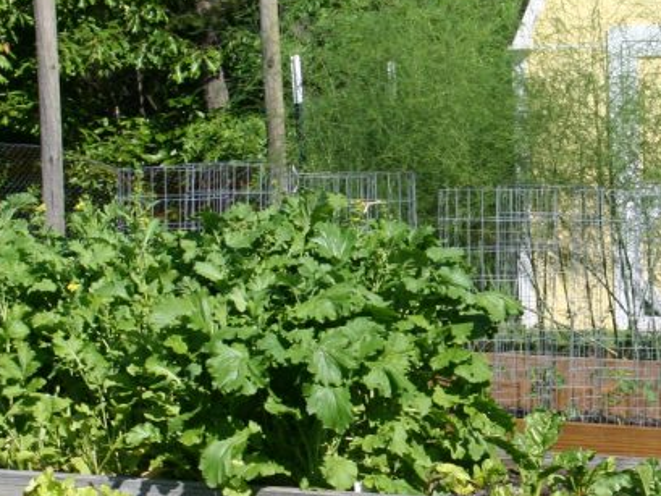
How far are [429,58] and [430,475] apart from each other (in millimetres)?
5510

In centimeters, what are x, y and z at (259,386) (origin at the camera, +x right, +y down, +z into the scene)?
(-21, 42, 546)

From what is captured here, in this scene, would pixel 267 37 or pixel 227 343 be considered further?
pixel 267 37

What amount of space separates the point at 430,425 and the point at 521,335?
2.36 metres

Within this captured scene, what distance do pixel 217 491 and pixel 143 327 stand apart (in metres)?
0.75

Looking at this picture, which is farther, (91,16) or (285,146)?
(91,16)

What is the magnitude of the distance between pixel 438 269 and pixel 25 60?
1545 cm

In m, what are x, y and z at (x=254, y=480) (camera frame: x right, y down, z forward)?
(-0.24, 0.75, 5.82)

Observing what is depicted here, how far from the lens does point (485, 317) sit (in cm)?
612

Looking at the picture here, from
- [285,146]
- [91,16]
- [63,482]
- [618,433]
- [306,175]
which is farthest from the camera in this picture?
[91,16]

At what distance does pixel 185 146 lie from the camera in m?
18.2

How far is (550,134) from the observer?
33.9 feet

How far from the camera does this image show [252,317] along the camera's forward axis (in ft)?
18.8

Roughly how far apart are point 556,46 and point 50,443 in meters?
5.61

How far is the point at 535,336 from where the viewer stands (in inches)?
326

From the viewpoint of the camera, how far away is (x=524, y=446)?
6.16 meters

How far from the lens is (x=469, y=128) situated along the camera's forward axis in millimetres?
10804

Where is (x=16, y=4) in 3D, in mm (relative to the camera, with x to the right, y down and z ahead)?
(-3338, -2605, 19462)

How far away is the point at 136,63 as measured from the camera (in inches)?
769

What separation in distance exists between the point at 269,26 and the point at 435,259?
458 centimetres

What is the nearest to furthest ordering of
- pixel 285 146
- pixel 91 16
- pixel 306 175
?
pixel 306 175, pixel 285 146, pixel 91 16

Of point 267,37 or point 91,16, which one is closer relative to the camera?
point 267,37

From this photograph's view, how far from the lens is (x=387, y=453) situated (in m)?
5.96
